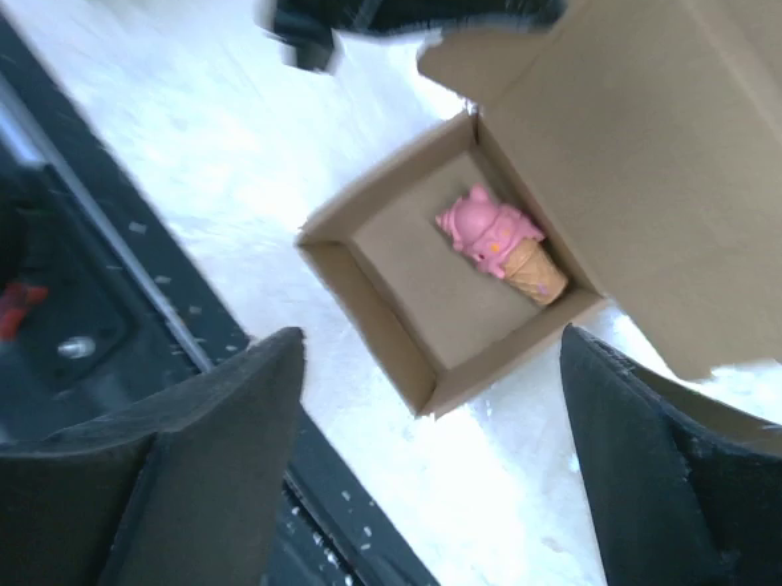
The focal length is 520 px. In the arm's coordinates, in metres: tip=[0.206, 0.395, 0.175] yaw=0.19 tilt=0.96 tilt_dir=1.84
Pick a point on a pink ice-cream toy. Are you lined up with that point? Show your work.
Pink ice-cream toy: pixel (491, 233)
Going straight down, the gripper lands at: (465, 326)
Offset right in the picture ≈ 0.017 m
Offset up in the picture ≈ 0.049 m
Picture right, in the arm's axes = (cos(yaw), sin(yaw)) = (cos(0.19), sin(0.19)) = (0.982, 0.189)
Picture up, in the arm's axes = (-sin(yaw), cos(yaw)) = (-0.189, 0.982)
Move = offset right × picture right + offset up × picture up = 0.017 × (0.982, 0.189) + 0.049 × (-0.189, 0.982) = (0.007, 0.051) m
Target = tip + move = (0.206, 0.395) + (0.007, 0.051) = (0.213, 0.446) m
Length of the move = √(0.007² + 0.051²) = 0.051 m
Lined up (within 0.02 m)? 0.051 ≥ 0.02, so no
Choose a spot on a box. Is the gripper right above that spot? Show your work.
Box: pixel (668, 130)
Going straight down, the gripper lands at: (465, 326)
Offset right in the picture ≈ 0.079 m
Offset up in the picture ≈ 0.070 m
Picture right, in the arm's axes = (cos(yaw), sin(yaw)) = (cos(0.19), sin(0.19)) = (0.982, 0.189)
Picture up, in the arm's axes = (-sin(yaw), cos(yaw)) = (-0.189, 0.982)
Move = offset right × picture right + offset up × picture up = 0.079 × (0.982, 0.189) + 0.070 × (-0.189, 0.982) = (0.064, 0.084) m
Target = tip + move = (0.206, 0.395) + (0.064, 0.084) = (0.270, 0.479) m
Length of the move = √(0.064² + 0.084²) = 0.106 m
Lined up (within 0.02 m)? 0.106 ≥ 0.02, so no
